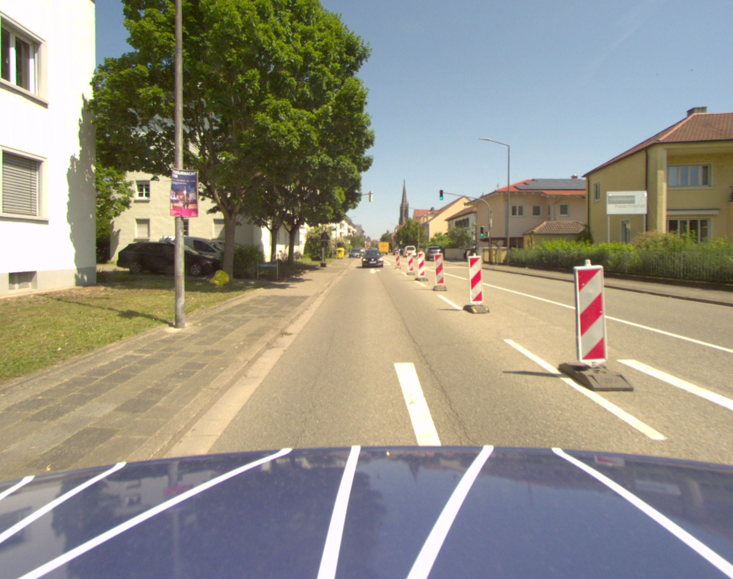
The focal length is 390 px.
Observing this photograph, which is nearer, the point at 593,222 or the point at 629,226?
the point at 629,226

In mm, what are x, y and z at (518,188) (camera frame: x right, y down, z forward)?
(14512, -9822, 37154)

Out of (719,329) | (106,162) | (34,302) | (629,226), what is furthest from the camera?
(629,226)

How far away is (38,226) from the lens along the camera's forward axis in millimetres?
9521

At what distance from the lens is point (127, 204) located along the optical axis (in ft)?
91.7

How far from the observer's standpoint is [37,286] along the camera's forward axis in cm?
967

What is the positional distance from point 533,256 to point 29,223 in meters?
25.2

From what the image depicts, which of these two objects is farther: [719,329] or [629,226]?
[629,226]

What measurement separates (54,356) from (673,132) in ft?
91.9

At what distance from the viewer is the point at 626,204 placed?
20.7m

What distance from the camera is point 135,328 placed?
7.11 m

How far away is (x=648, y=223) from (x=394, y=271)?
14.4 meters

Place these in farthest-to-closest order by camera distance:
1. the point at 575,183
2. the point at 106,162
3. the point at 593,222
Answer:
the point at 575,183 → the point at 593,222 → the point at 106,162

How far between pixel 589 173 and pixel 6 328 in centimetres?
3332

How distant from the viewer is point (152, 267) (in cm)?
1690

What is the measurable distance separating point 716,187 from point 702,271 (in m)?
12.8

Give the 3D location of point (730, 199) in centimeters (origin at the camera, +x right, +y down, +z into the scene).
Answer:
(1980, -497, 2153)

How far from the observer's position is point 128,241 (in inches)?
1152

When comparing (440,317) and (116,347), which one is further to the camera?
(440,317)

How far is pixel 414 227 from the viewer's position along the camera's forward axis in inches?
3050

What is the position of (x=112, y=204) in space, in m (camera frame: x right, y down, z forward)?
(-17.39, -5.87, 25.81)

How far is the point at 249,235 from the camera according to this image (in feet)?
96.3

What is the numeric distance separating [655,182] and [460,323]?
1914 centimetres
